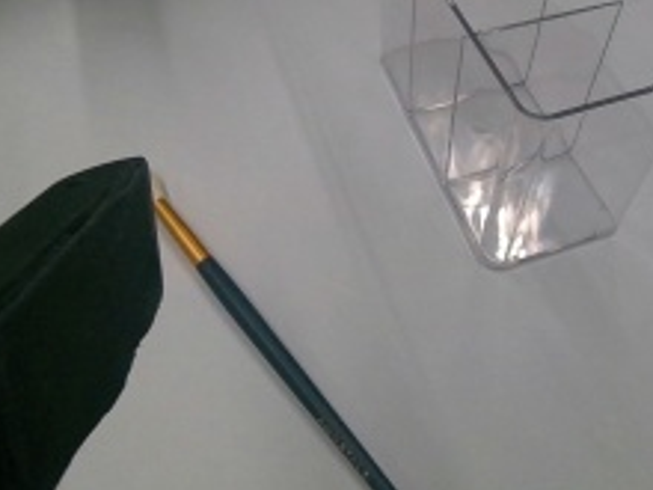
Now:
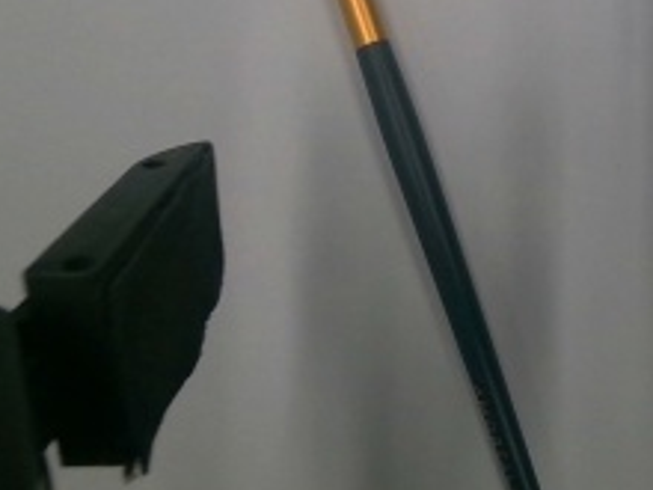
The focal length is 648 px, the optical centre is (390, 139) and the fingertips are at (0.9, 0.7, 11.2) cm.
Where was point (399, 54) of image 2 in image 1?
[226, 268]
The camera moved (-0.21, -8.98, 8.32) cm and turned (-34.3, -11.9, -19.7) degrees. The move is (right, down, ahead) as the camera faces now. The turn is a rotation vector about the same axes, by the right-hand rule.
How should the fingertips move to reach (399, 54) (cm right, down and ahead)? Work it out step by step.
Same point in image 1: (226, 268)
Lens distortion: small
Corrected for the turn = (226, 268) rotated by (34.3, 11.9, 19.7) degrees = (393, -172)
Parallax in y = -172 - 54 = -226 px
Pixels from centre = -172 - 139 = -311 px
Depth = (focal length · move down - pixels from centre · move ahead) / parallax = (648 · (-8.98) - (-311) · 8.32) / (-226) = (-5819.04 - (-2587.52)) / (-226) = -3231.52 / (-226) = 14.3 cm
Right of the camera = (x - centre x) · depth / focal length = (399 - 390) · 14.3 / 648 = 0.2 cm
Down from the camera = (y - centre y) · depth / focal length = (54 - 139) · 14.3 / 648 = -1.9 cm
Offset = (right, down, depth) - fingertips = (0.2, -1.9, 14.3) - (0.9, 0.7, 11.2) = (-0.7, -2.6, 3.1) cm
Between the fingers? no
